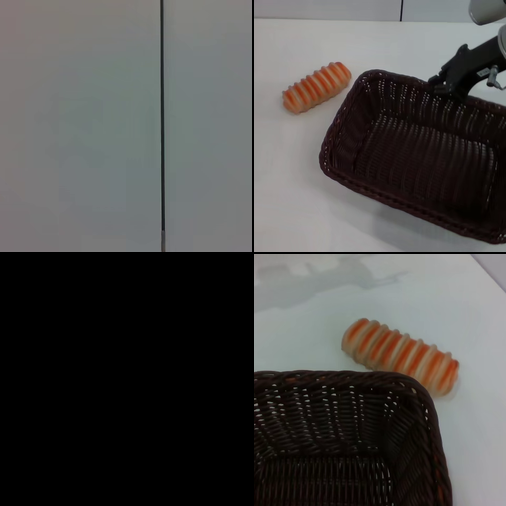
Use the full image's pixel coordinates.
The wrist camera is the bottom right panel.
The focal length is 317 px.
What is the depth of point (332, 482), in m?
0.30
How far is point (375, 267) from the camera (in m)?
0.51
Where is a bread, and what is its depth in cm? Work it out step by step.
Location: (403, 356)
Edges: (344, 333), (456, 380)
Size in the image = √((456 − 344)² + (380 − 333)²) = 121 px
Physical size ≈ 13.9 cm
Distance = focal length × physical size ÷ size in the image = 317 × 13.9 ÷ 121 = 36.4 cm
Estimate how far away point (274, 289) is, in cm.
46.5
